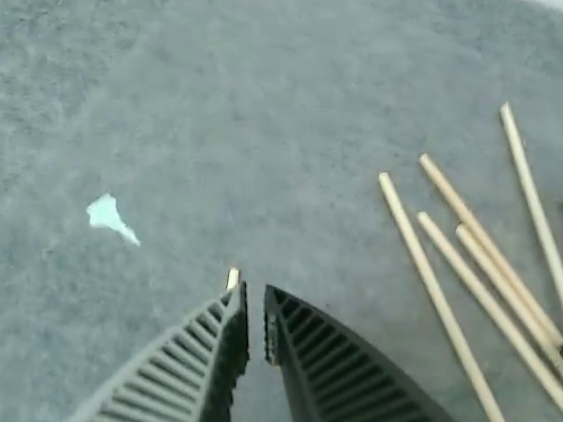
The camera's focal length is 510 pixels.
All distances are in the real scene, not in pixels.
Question: Give me the direct distance from point 184,289 to point 364,5.
Answer: ~25.0 cm

Question: what depth is point 442,312 at
Answer: ~24.6 cm

Question: how far is it point 159,406 to point 442,312
Answer: ~18.8 cm

Question: Tell me how far into the scene point 159,406 sits, measured from the camera.
Answer: ~8.7 cm

Question: What's the range from the camera to point 184,289?
Answer: ~23.4 cm

